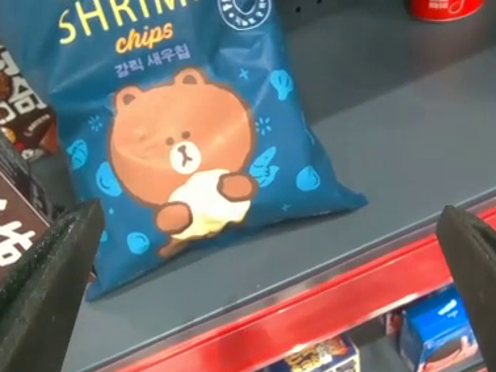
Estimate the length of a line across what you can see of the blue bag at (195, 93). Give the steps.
Physical span ≈ 14.4 cm
Opposite edges: (62, 142), (286, 60)
Apparent span = √((286 - 62)² + (142 - 60)²) = 239 px
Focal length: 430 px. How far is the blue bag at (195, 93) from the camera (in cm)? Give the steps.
Depth = focal length · physical span / apparent span = 430 · 14.4 / 239 = 25.9 cm
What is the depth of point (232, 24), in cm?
24.4
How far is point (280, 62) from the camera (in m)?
0.249
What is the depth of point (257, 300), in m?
0.280
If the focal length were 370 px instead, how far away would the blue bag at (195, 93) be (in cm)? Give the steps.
Depth = focal length · physical span / apparent span = 370 · 14.4 / 239 = 22.3 cm
